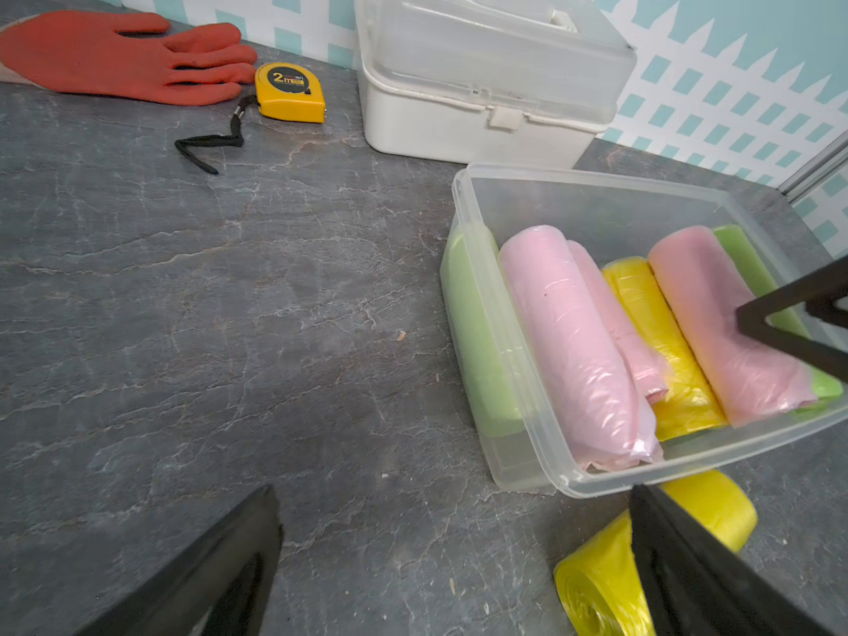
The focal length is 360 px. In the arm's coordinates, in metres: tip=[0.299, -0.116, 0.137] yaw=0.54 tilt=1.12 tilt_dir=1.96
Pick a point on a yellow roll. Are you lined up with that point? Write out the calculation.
Yellow roll: pixel (687, 412)
Where the gripper would land if lowered vertically: (382, 546)
Offset right in the picture ≈ 0.196 m
Offset up in the picture ≈ 0.075 m
Picture right, in the arm's axes = (cos(yaw), sin(yaw)) = (cos(0.54), sin(0.54)) = (0.858, 0.514)
Picture up, in the arm's axes = (-sin(yaw), cos(yaw)) = (-0.514, 0.858)
Move = offset right * picture right + offset up * picture up = 0.196 * (0.858, 0.514) + 0.075 * (-0.514, 0.858) = (0.130, 0.165) m
Target = tip + move = (0.299, -0.116) + (0.130, 0.165) = (0.429, 0.049) m
Length of the move = sqrt(0.130^2 + 0.165^2) = 0.210 m
Lined up (within 0.02 m)? 0.210 >= 0.02, so no
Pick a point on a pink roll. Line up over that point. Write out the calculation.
Pink roll: pixel (761, 385)
Where the gripper would land if lowered vertically: (382, 546)
Offset right in the picture ≈ 0.219 m
Offset up in the picture ≈ 0.079 m
Picture right, in the arm's axes = (cos(yaw), sin(yaw)) = (cos(0.54), sin(0.54)) = (0.858, 0.514)
Picture up, in the arm's axes = (-sin(yaw), cos(yaw)) = (-0.514, 0.858)
Move = offset right * picture right + offset up * picture up = 0.219 * (0.858, 0.514) + 0.079 * (-0.514, 0.858) = (0.147, 0.180) m
Target = tip + move = (0.299, -0.116) + (0.147, 0.180) = (0.446, 0.064) m
Length of the move = sqrt(0.147^2 + 0.180^2) = 0.232 m
Already lined up (within 0.02 m)? 0.232 >= 0.02, so no
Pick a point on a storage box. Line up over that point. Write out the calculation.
Storage box: pixel (612, 213)
Where the gripper would land if lowered vertically: (382, 546)
Offset right in the picture ≈ 0.169 m
Offset up in the picture ≈ 0.233 m
Picture right, in the arm's axes = (cos(yaw), sin(yaw)) = (cos(0.54), sin(0.54)) = (0.858, 0.514)
Picture up, in the arm's axes = (-sin(yaw), cos(yaw)) = (-0.514, 0.858)
Move = offset right * picture right + offset up * picture up = 0.169 * (0.858, 0.514) + 0.233 * (-0.514, 0.858) = (0.025, 0.287) m
Target = tip + move = (0.299, -0.116) + (0.025, 0.287) = (0.324, 0.171) m
Length of the move = sqrt(0.025^2 + 0.287^2) = 0.288 m
Already lined up (within 0.02 m)? 0.288 >= 0.02, so no
